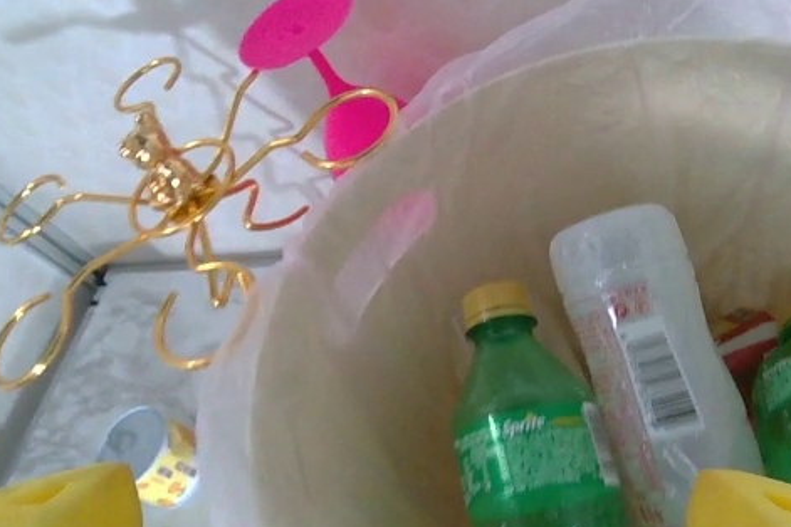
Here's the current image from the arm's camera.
<question>Measured from the gripper fingertips, where does the barcode sit? Use cm and the camera axes x right, y down, z forward, and give x, y, z.</question>
<answer>(9.1, 0.1, 16.4)</answer>
